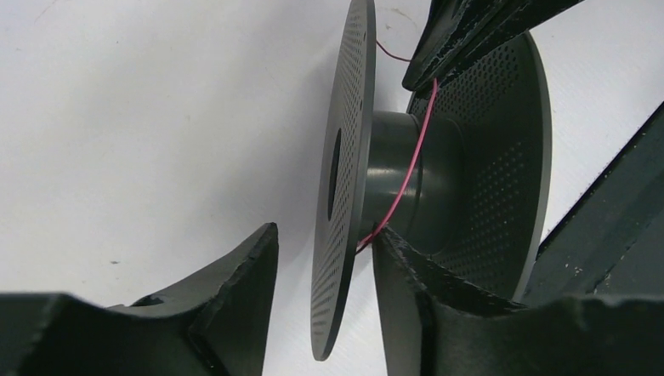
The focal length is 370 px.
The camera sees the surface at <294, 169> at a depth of 31 cm.
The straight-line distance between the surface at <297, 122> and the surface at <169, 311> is 26 cm.
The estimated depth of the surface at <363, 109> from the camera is 12 cm.
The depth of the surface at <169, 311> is 6 cm.
